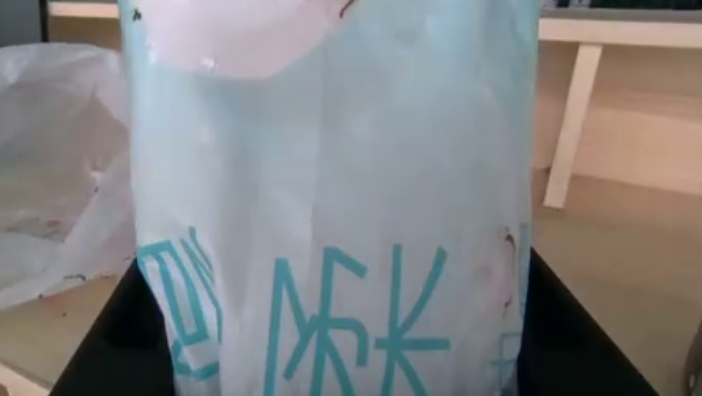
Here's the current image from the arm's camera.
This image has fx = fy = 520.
* **depth at the spot at pixel 24,158:** 0.522 metres
* **estimated depth of the spot at pixel 562,155:** 0.528 metres
* **farther one between the spot at pixel 8,232 and the spot at pixel 614,166:** the spot at pixel 614,166
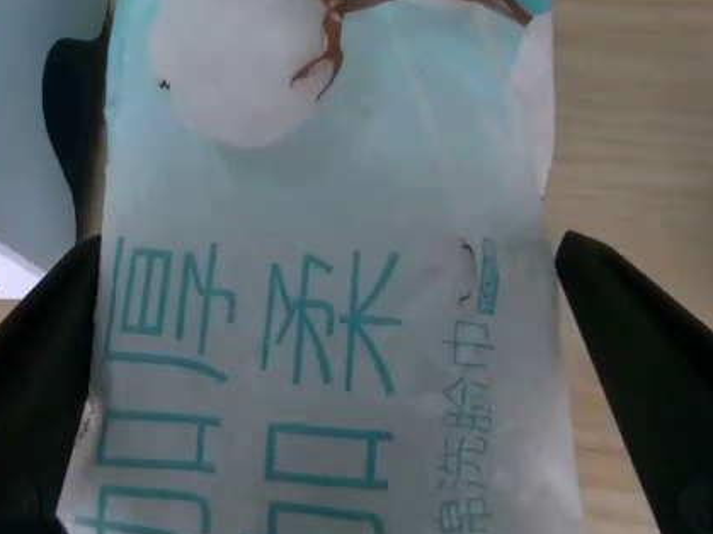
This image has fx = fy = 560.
* **depth at the spot at pixel 613,235:** 0.182 metres
* **estimated depth of the spot at pixel 346,339:** 0.099 metres
* **farther one between the spot at pixel 507,203 and the spot at pixel 39,473:** the spot at pixel 507,203
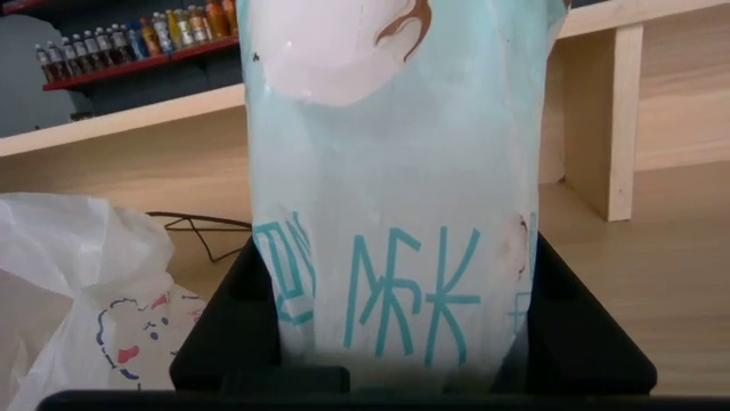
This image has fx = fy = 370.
* **depth at the spot at pixel 37,40:** 2.046 metres
* **estimated depth of the spot at pixel 204,77:** 1.951 metres
* **farther one between the spot at pixel 185,87 and the spot at pixel 690,174:** the spot at pixel 185,87
